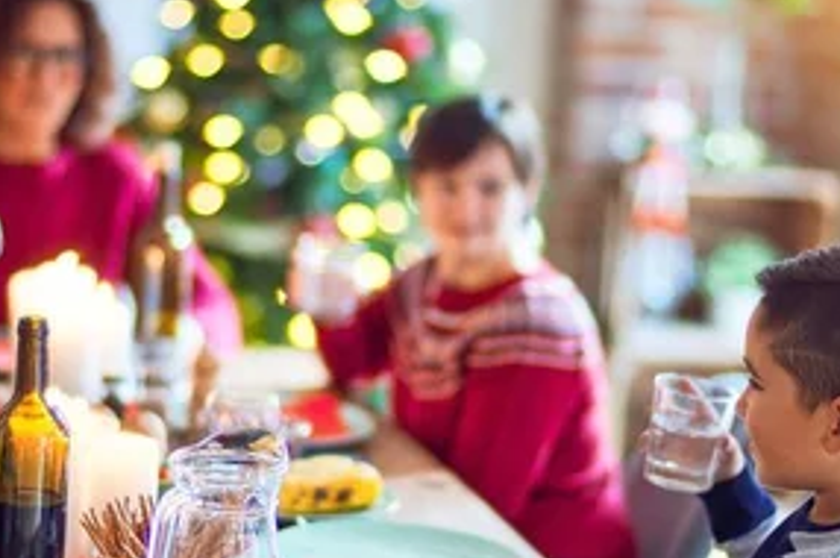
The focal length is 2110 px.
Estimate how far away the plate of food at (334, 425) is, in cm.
278.7
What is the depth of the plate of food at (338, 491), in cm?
235.0
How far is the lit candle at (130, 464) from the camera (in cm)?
200.0
